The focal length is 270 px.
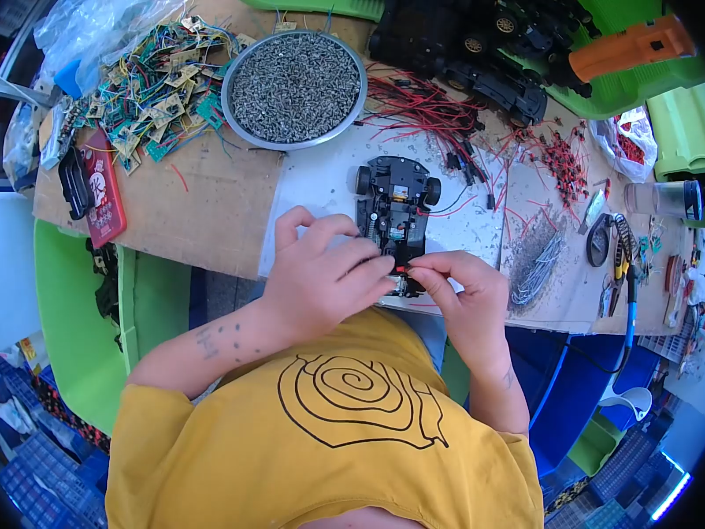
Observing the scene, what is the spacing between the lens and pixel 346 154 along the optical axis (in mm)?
276

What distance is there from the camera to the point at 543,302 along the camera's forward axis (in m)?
0.325

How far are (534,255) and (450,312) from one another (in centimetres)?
19.8

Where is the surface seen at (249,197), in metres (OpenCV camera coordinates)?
(-0.112, -0.073, 0.274)

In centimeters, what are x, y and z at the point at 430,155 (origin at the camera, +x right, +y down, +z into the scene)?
(9.1, -12.3, 28.4)

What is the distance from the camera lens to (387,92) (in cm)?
26.2

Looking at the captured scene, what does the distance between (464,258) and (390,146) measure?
0.150 metres

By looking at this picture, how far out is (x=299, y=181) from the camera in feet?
0.906

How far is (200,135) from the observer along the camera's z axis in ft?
0.824

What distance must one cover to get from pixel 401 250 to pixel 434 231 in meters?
0.049

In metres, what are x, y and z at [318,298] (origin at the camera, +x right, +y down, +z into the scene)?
(-0.025, 0.025, 0.195)

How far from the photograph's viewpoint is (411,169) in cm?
26.2

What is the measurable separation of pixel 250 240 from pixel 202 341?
121mm

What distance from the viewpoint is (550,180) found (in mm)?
300

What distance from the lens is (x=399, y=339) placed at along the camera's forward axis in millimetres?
357

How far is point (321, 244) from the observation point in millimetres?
202
